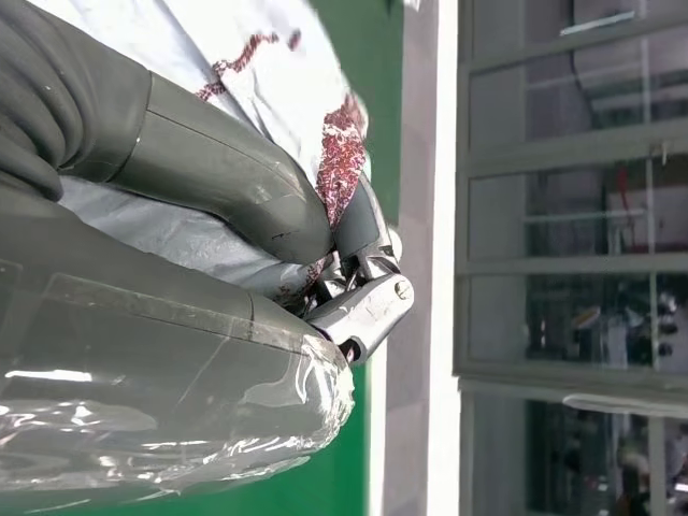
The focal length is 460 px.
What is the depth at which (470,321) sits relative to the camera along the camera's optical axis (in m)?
2.748

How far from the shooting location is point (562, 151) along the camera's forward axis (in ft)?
8.244

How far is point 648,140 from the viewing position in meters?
2.274

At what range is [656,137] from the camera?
2.254 m

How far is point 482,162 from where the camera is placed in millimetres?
2762

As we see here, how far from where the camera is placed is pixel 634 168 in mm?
2339

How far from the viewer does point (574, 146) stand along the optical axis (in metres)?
2.476

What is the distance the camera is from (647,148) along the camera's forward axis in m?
2.271

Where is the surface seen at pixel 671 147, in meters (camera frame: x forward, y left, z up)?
(2.213, -1.666, 0.563)

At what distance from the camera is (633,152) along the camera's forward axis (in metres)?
2.308
